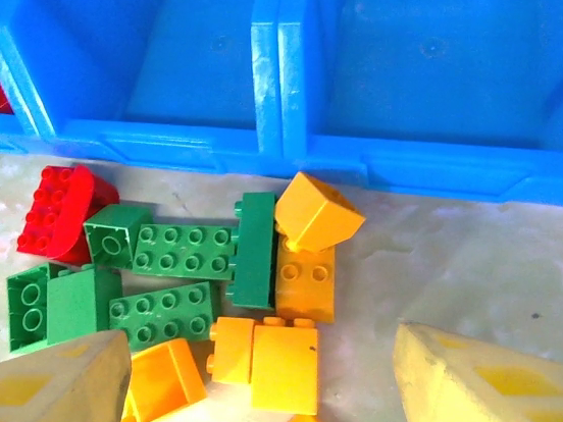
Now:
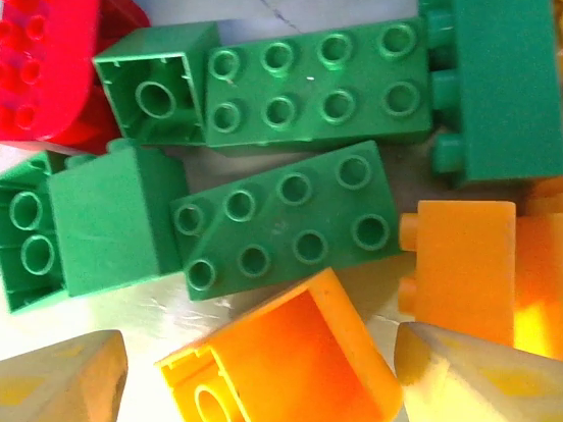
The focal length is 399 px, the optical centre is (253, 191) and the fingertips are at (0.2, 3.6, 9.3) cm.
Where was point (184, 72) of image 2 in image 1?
[125, 236]
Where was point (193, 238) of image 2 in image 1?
[117, 319]
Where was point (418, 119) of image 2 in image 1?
[225, 274]
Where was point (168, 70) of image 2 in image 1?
[119, 233]
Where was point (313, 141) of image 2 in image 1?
[181, 277]
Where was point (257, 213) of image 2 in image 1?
[149, 311]
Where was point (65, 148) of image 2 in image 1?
[60, 262]
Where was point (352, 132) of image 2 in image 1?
[197, 276]
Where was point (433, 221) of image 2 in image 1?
[223, 326]
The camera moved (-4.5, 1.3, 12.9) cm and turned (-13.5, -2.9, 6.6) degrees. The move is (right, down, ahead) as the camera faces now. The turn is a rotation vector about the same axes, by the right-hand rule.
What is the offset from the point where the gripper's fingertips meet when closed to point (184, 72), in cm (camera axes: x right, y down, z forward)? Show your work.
In image 1: (125, 236)
Lens distortion: small
Corrected for the turn = (125, 236) rotated by (13.5, 2.9, -6.6) degrees = (148, 155)
Parallax in y = 155 - 72 = 83 px
Pixels from centre = 155 - 191 = -36 px
Depth = (focal length × move down - pixels from centre × move ahead) / parallax = (399 × 1.3 - (-36) × 12.9) / 83 = (518.7 - (-464.4)) / 83 = 983.1 / 83 = 11.8 cm
Right of the camera = (x - centre x) × depth / focal length = (184 - 253) × 11.8 / 399 = -2.0 cm
Down from the camera = (y - centre y) × depth / focal length = (72 - 191) × 11.8 / 399 = -3.5 cm
Offset = (right, down, depth) - fingertips = (-2.0, -3.5, 11.8) - (0.2, 3.6, 9.3) = (-2.2, -7.1, 2.5) cm
Is that point where the fingertips would close? no
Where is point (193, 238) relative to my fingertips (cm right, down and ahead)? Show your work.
In image 1: (117, 319)
Lens distortion: small, but the parallax is too slight for a reliable depth
Depth ≈ 11.7 cm
Right of the camera = (x - centre x) × depth / focal length = (193 - 253) × 11.7 / 399 = -1.8 cm
Down from the camera = (y - centre y) × depth / focal length = (238 - 191) × 11.7 / 399 = 1.4 cm
Offset = (right, down, depth) - fingertips = (-1.8, 1.4, 11.7) - (0.2, 3.6, 9.3) = (-2.0, -2.2, 2.4) cm
Is that point where the fingertips would close? no
